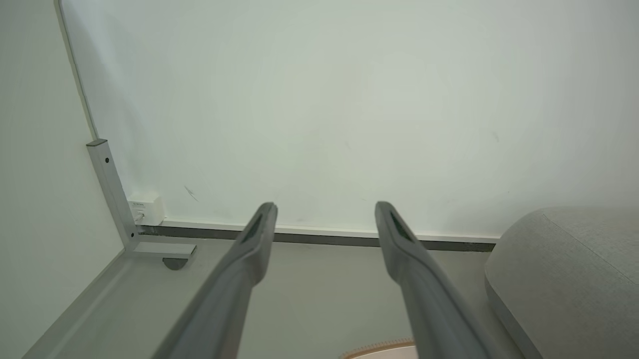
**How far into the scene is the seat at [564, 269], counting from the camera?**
44.0 centimetres

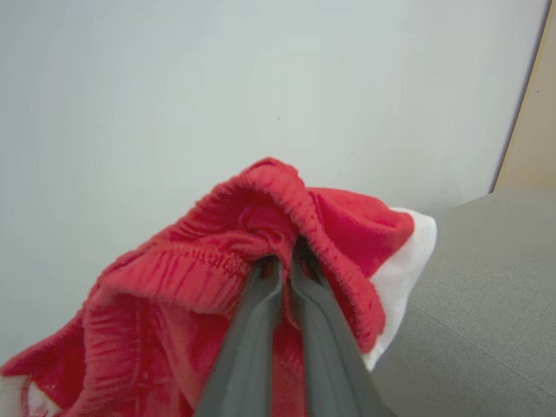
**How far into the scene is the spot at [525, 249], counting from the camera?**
57.7 centimetres

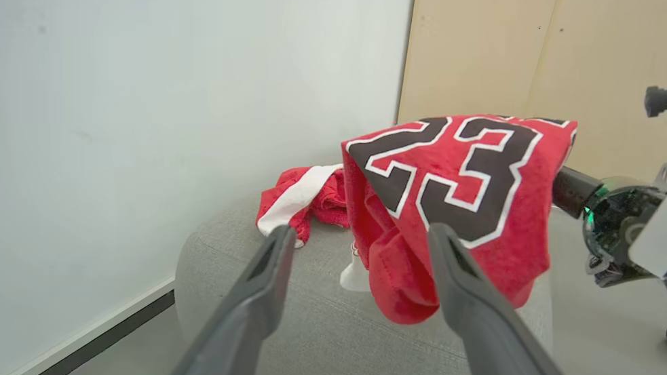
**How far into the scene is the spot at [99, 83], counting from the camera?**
57.3 centimetres

